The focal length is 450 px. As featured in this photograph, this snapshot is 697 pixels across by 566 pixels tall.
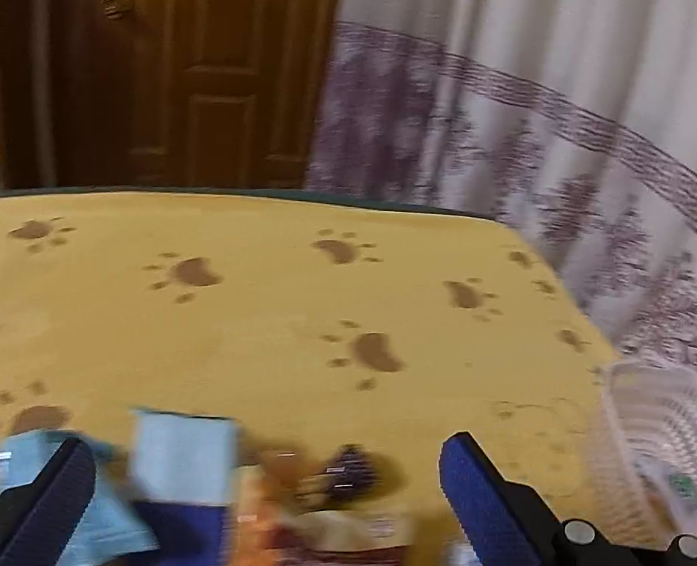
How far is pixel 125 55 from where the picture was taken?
102.7 centimetres

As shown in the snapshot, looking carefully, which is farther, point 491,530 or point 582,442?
point 582,442

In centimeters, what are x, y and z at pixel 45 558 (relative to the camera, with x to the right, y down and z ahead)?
(-5.9, 5.6, 6.3)

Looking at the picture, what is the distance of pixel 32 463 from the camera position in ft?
0.51

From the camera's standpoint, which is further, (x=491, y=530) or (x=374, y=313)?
(x=374, y=313)

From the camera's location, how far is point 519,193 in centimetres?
73.8

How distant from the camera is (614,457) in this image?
0.798 feet

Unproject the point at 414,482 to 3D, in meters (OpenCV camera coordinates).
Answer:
(0.045, 0.123, 0.263)

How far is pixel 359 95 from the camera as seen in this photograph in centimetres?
96.2

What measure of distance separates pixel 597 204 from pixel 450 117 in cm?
38.2

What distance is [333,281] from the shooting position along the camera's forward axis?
1.345 feet

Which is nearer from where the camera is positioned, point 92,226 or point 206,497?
point 206,497

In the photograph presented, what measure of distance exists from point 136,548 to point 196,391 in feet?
0.45

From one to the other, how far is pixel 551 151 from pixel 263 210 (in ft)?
1.28

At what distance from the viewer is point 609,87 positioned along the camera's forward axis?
0.47 metres

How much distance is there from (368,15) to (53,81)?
888mm

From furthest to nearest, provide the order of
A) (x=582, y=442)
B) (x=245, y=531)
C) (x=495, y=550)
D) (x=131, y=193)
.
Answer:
(x=131, y=193) > (x=582, y=442) > (x=245, y=531) > (x=495, y=550)

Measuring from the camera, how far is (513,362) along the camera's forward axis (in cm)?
38.0

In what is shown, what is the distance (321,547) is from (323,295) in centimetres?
24.3

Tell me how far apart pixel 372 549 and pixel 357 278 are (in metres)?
0.28

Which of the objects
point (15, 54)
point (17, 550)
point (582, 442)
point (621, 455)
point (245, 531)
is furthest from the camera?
point (15, 54)

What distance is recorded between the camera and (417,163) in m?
0.98

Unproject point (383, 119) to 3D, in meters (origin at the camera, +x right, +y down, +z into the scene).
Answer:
(0.086, -0.358, 0.948)
